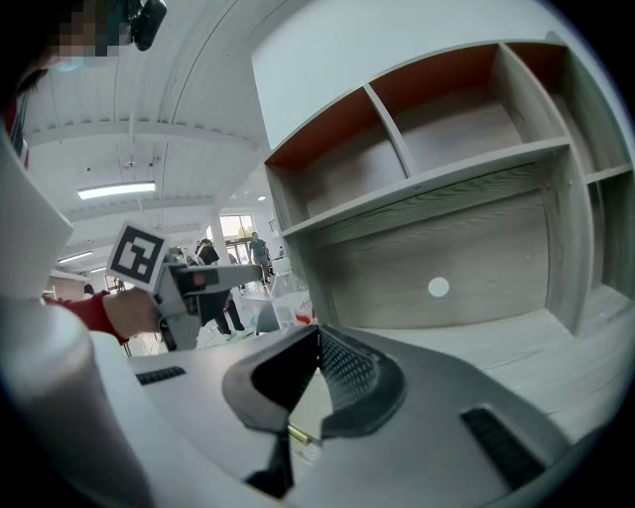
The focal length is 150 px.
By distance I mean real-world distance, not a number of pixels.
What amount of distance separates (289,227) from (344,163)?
0.765ft

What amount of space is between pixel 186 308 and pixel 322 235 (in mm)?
367

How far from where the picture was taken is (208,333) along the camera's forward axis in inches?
87.83

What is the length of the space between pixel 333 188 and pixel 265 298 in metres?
2.941

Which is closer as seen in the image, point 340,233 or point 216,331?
point 340,233

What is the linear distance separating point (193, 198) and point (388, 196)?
4.137m

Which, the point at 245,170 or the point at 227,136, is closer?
the point at 227,136

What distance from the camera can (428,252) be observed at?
0.986 ft

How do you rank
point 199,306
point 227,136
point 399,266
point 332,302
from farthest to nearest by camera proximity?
point 227,136 → point 332,302 → point 399,266 → point 199,306

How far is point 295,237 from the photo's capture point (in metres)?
0.398

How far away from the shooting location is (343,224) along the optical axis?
0.393 m

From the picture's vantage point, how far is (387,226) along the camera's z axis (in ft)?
1.094

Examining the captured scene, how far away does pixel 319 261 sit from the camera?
1.539ft

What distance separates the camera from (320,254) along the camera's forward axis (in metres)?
0.475

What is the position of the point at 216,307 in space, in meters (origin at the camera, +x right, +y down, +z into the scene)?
(-0.152, 0.083, 0.194)

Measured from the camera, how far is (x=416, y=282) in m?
0.329

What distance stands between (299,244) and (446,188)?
14.71 inches

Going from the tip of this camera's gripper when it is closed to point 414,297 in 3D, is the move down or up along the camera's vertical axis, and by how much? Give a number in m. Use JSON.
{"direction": "down", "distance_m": 0.064}

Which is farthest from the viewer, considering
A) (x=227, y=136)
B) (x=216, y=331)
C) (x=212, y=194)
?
(x=212, y=194)

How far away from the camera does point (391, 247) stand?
1.147 feet

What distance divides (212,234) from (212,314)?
4122mm

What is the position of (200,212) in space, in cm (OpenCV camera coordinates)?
(-332.3, -111.6, 356.8)

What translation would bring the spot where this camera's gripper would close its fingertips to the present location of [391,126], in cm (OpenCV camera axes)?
(12.6, -25.4, 7.7)

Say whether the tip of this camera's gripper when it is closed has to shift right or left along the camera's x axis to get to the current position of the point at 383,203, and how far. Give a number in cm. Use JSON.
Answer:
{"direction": "right", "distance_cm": 14.5}

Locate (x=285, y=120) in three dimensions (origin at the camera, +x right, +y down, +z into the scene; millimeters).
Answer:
(-120, -490, 445)

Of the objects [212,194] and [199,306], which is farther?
[212,194]

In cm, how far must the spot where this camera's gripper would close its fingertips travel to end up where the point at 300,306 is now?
14.2
